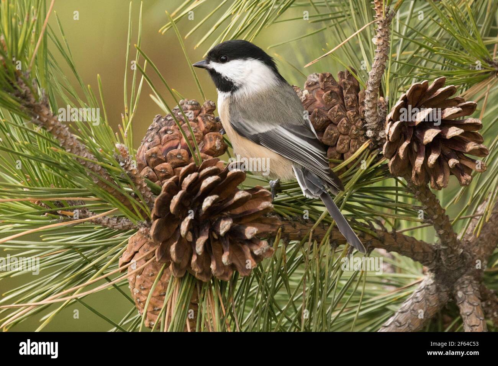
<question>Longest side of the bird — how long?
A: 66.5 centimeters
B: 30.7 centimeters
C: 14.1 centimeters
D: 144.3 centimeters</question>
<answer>C</answer>
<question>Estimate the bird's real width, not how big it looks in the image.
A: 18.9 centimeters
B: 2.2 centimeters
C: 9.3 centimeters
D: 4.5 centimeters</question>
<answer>D</answer>
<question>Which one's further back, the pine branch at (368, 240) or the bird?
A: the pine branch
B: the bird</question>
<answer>B</answer>
